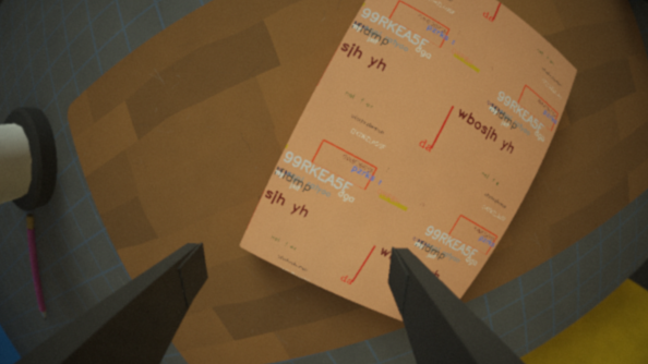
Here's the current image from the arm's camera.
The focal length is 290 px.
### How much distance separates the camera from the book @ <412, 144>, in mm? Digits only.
140

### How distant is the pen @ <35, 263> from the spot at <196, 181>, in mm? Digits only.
231

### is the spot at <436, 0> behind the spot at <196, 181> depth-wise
Nope

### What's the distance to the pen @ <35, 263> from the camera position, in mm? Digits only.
185

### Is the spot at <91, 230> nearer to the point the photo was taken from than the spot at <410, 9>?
Nope

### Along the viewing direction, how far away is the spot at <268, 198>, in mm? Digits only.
148

